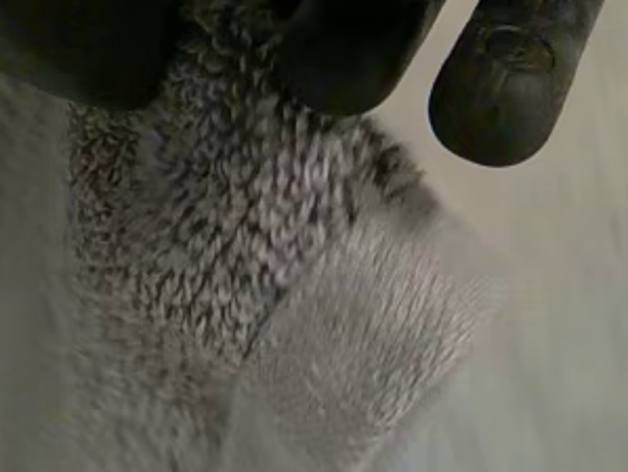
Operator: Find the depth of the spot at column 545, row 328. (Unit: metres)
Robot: 0.670 m.
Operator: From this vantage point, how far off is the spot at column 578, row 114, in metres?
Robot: 0.609 m.
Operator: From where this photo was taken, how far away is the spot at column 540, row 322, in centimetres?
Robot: 66.9 cm.
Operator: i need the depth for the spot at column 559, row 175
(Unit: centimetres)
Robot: 62.8 cm.
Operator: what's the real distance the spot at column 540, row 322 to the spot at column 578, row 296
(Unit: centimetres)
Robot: 3.5 cm.
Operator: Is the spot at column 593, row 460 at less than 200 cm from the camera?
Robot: Yep.
